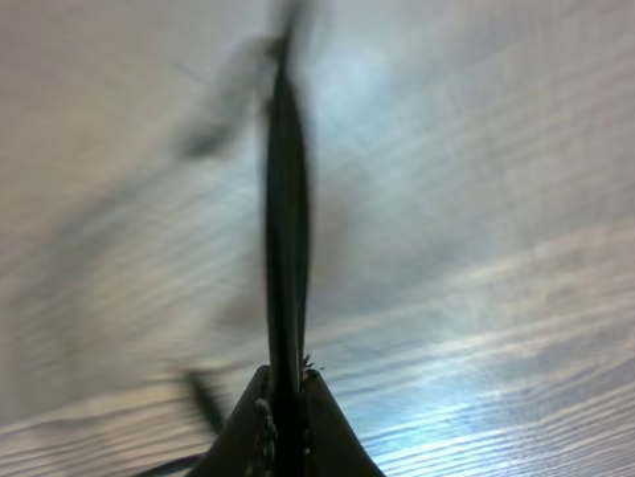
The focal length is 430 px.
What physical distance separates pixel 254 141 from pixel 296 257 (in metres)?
0.07

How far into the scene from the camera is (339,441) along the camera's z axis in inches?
2.48

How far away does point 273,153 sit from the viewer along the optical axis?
0.750ft

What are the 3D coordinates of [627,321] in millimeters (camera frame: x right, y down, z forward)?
(166, 44, 237)

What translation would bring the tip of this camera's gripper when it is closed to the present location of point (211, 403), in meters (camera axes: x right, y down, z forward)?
(-0.056, 0.062, 0.150)

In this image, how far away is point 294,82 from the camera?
0.22m

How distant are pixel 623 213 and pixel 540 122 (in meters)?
0.07

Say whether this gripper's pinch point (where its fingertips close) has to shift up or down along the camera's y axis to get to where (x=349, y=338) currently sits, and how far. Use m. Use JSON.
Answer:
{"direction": "down", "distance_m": 0.022}

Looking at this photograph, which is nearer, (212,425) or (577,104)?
(577,104)

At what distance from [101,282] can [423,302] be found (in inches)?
7.13

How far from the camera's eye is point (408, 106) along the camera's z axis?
225mm

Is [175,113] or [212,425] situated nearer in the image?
[175,113]

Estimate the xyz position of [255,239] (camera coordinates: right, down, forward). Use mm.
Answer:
(-34, 0, 234)

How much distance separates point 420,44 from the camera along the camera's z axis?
221 mm

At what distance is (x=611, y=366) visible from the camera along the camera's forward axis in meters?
0.24

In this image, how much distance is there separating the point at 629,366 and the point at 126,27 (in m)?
0.33

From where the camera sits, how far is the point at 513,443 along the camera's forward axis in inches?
9.67

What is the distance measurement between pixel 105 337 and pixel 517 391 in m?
0.23

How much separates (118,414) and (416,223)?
20.4 cm

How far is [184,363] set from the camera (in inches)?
9.56

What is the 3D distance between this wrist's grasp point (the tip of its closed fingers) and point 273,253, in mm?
143

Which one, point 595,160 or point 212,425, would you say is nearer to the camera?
point 595,160

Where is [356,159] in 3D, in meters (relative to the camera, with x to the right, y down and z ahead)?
(0.020, -0.042, 0.228)

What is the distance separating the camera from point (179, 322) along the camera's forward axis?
24.0cm

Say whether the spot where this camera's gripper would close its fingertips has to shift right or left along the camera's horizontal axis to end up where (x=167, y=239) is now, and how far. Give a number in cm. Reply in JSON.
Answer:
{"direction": "left", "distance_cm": 7.8}
